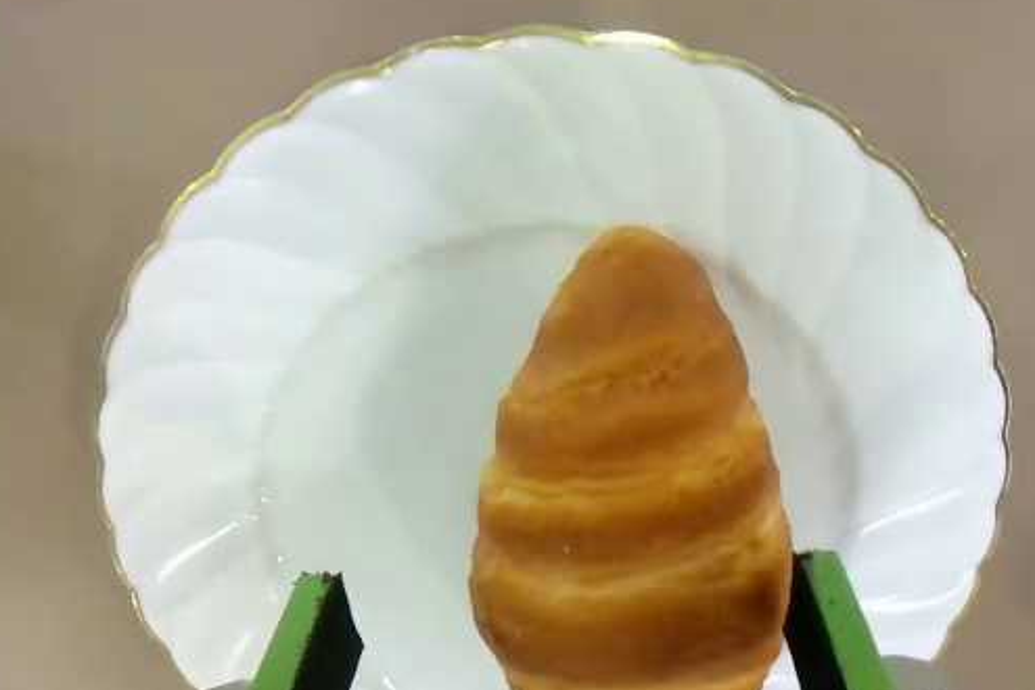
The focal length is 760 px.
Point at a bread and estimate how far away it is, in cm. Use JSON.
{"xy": [630, 509], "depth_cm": 13.6}
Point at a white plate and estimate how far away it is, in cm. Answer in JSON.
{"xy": [293, 318], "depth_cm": 15.5}
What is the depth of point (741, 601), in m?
0.136
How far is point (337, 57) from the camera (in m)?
0.143
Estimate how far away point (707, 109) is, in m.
0.136
